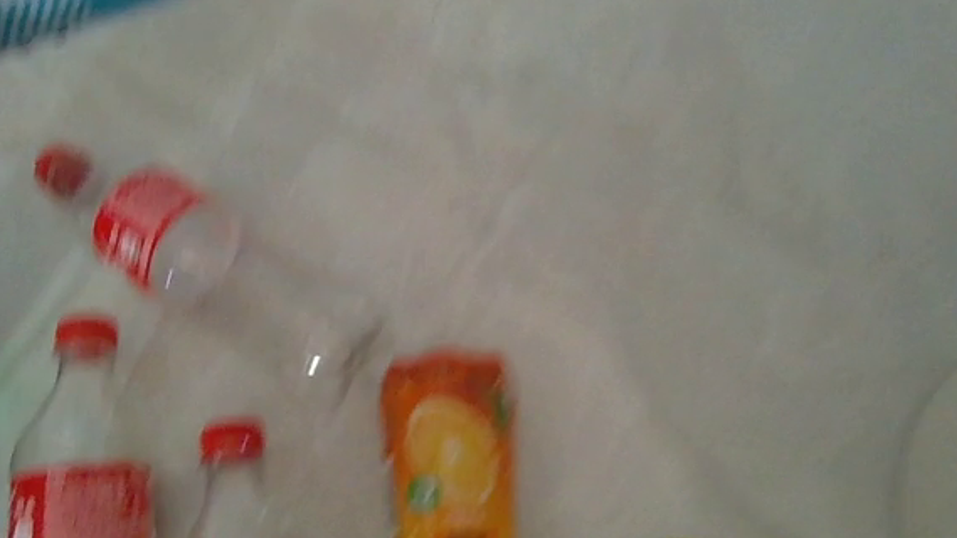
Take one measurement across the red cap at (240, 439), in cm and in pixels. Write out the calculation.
Real span ~ 2.9 cm
Edge pixels: (201, 444), (264, 437)
Span in pixels = sqrt((264 - 201)**2 + (444 - 437)**2) = 63 px
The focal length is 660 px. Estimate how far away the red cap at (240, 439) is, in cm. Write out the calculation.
Depth = focal length * real span / span in pixels = 660 * 2.9 / 63 = 30.4 cm
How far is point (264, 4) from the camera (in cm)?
44.8
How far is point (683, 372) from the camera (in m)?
0.334
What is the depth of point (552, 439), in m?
0.331
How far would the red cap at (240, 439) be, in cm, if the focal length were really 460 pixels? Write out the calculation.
Depth = focal length * real span / span in pixels = 460 * 2.9 / 63 = 21.2 cm
